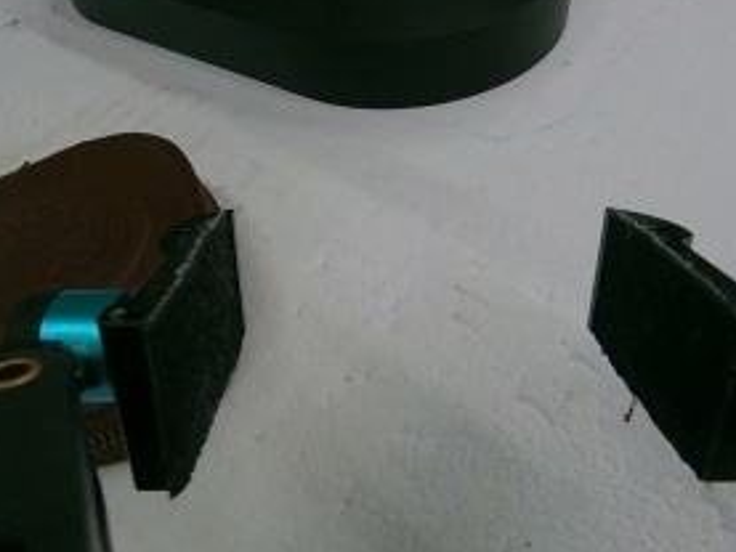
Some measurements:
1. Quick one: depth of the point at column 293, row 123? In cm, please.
23.2 cm
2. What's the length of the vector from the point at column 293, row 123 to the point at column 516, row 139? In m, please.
0.088 m
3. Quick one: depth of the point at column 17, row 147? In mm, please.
244 mm
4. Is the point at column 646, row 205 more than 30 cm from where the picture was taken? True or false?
false
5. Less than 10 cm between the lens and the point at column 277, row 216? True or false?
false
